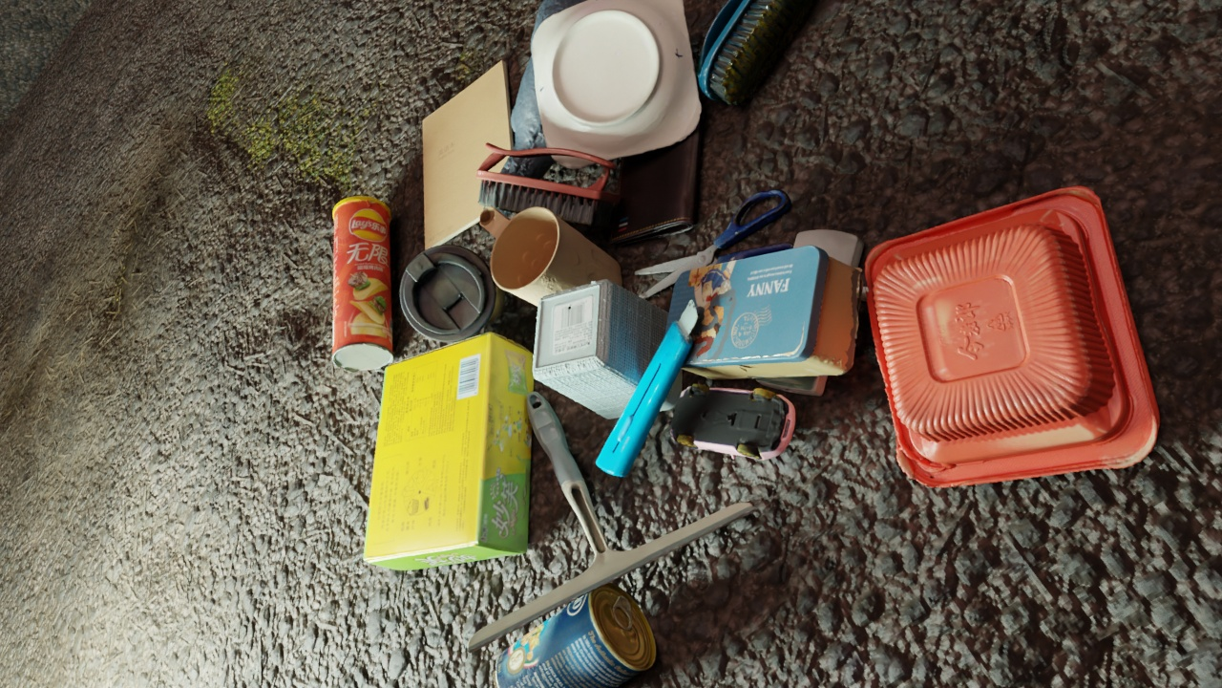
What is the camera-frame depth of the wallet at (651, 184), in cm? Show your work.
Edges: (699, 126), (613, 242)
Physical span across the view ≈ 14.2 cm
Span in pixels = √((699 - 613)² + (242 - 126)²) = 144 px
Focal length ≈ 880 px
Distance from the camera = focal length · physical span / span in pixels = 880 · 14.2 / 144 = 86.8 cm
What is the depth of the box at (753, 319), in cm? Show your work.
Edges: (668, 313), (857, 313)
Physical span across the view ≈ 14.6 cm
Span in pixels = 857 - 668 = 189 px
Distance from the camera = focal length · physical span / span in pixels = 880 · 14.6 / 189 = 68.0 cm
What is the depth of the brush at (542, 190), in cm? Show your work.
Edges: (476, 173), (617, 198)
Physical span across the view ≈ 14.1 cm
Span in pixels = √((617 - 476)² + (198 - 173)²) = 143 px
Distance from the camera = focal length · physical span / span in pixels = 880 · 14.1 / 143 = 86.8 cm
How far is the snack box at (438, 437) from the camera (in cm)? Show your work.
Edges: (452, 344), (450, 564)
Physical span across the view ≈ 21.8 cm
Span in pixels = √((452 - 450)² + (564 - 344)²) = 220 px
Distance from the camera = focal length · physical span / span in pixels = 880 · 21.8 / 220 = 87.2 cm
